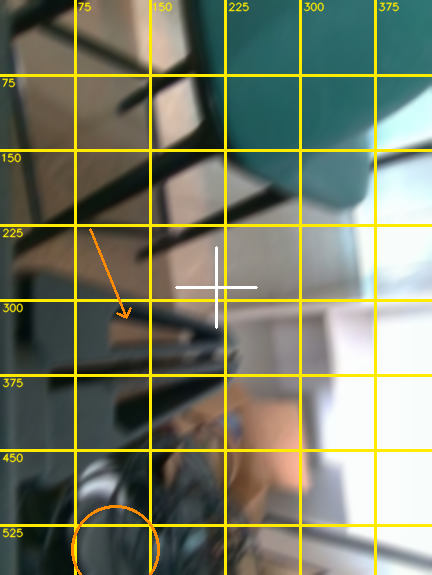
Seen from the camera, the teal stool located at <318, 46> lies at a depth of 13.7 inches.
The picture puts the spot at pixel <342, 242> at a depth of 93.3 inches.
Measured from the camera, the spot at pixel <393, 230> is 95.8 inches away.
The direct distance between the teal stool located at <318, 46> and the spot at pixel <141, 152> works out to 32.6 inches.
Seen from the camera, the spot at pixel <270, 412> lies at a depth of 38.6 inches.
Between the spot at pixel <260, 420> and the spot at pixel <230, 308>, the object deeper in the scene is the spot at pixel <230, 308>.
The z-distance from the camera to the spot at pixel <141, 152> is 43.5 inches.
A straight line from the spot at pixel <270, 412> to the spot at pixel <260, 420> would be 1.6 inches long.
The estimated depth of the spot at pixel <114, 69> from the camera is 42.0 inches.
